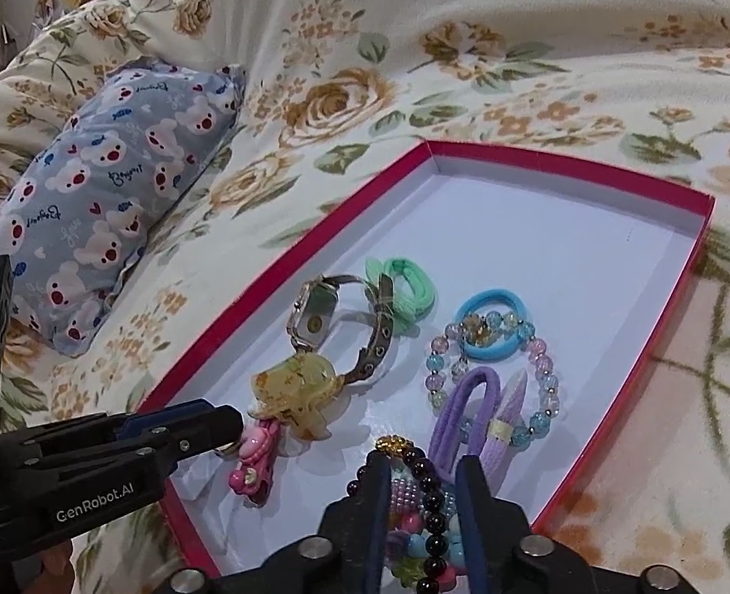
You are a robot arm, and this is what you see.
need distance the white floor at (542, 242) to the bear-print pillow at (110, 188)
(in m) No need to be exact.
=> approx. 0.60m
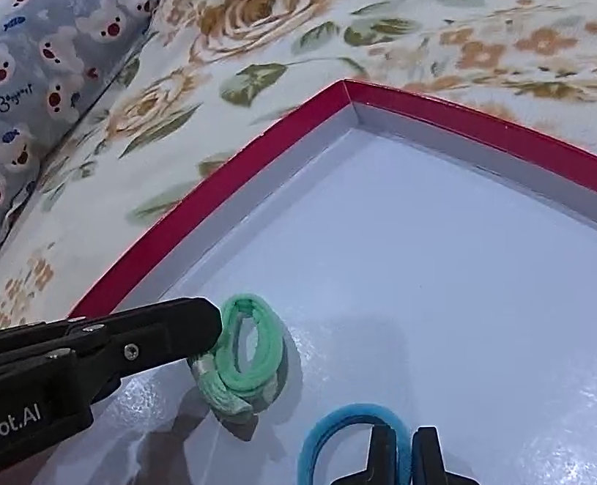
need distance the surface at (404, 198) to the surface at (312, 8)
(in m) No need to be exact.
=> approx. 0.31m
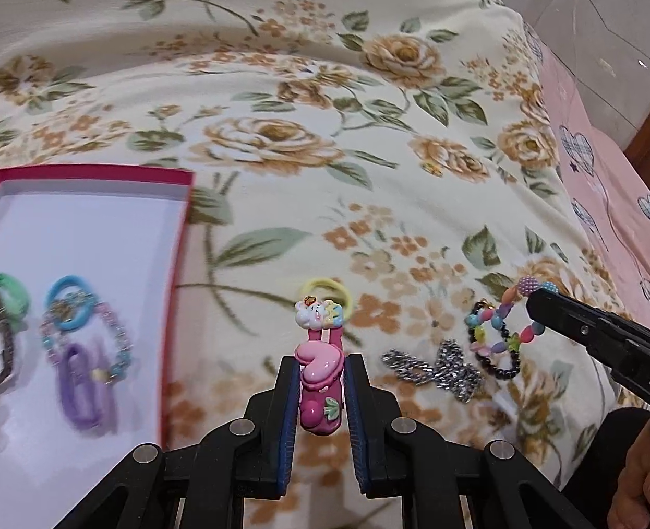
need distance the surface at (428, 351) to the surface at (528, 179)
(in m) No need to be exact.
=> approx. 0.53m
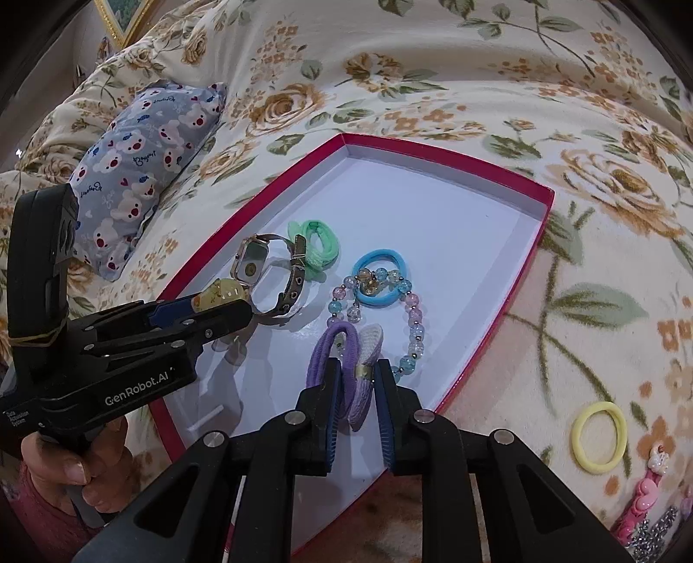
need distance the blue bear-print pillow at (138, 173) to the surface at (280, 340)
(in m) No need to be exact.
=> approx. 0.56m
